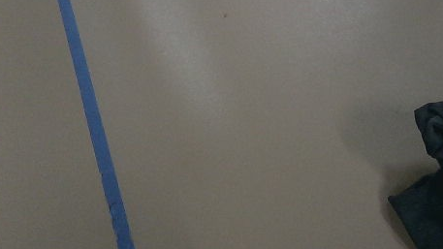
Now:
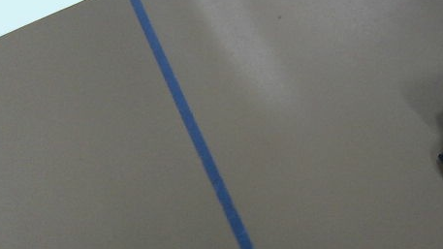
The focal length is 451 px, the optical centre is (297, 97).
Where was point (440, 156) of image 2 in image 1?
[390, 199]
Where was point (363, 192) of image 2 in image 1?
[294, 234]
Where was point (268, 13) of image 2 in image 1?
[211, 9]
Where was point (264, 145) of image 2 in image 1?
[181, 165]
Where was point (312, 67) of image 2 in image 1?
[254, 77]
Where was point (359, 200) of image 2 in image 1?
[287, 243]
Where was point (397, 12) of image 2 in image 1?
[360, 25]
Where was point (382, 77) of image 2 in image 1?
[334, 97]
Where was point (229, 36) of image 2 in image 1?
[161, 30]
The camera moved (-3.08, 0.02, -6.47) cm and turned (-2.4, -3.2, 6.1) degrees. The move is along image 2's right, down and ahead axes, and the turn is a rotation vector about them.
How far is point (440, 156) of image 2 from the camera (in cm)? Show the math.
Match in image 1: (390, 199)
Lens distortion: small
With the camera's turn undone = (390, 199) rotated by (2.4, 3.2, -6.1) degrees = (425, 169)
Disparity in x = 425 - 440 = -15 px
Pixels from centre = 425 - 297 = 128 px
Depth = (focal length * move right - pixels from centre * move ahead) / disparity = (451 * (-3.08) - 128 * (-6.47)) / (-15) = (-1389.08 - (-828.16)) / (-15) = -560.92 / (-15) = 37.4 cm
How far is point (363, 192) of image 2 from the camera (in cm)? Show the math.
Match in image 1: (294, 234)
Lens distortion: small
With the camera's turn undone = (294, 234) rotated by (2.4, 3.2, -6.1) degrees = (332, 212)
Disparity in x = 332 - 363 = -31 px
Pixels from centre = 332 - 297 = 35 px
Depth = (focal length * move right - pixels from centre * move ahead) / disparity = (451 * (-3.08) - 35 * (-6.47)) / (-31) = (-1389.08 - (-226.45)) / (-31) = -1162.63 / (-31) = 37.5 cm
